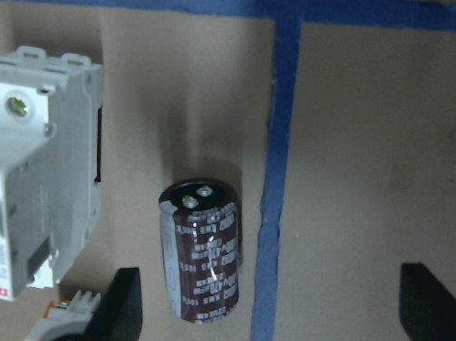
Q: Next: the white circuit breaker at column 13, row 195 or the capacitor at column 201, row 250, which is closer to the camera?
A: The white circuit breaker
